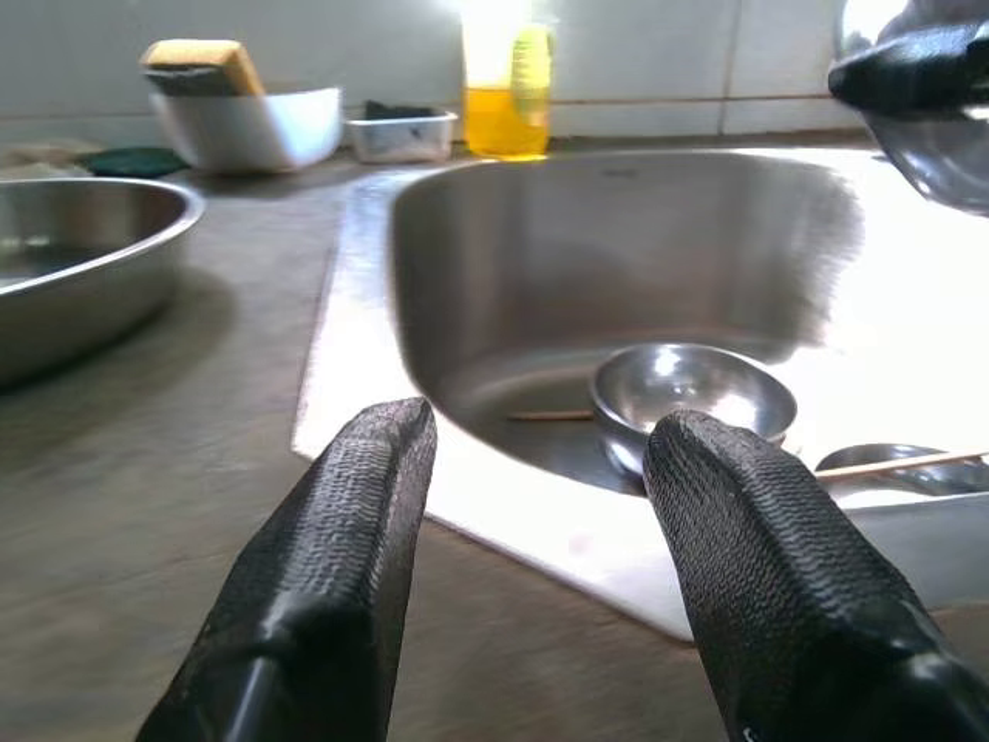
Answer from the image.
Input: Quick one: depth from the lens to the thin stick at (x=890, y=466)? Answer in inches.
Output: 16.7 in
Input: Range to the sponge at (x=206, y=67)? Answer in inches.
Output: 15.7 in
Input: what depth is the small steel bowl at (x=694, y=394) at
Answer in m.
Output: 0.483 m
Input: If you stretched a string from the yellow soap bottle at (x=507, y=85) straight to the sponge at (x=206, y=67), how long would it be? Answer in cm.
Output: 21.4 cm
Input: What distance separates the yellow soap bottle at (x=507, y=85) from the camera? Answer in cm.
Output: 48.5 cm
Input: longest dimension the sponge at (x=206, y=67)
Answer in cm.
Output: 7.4 cm
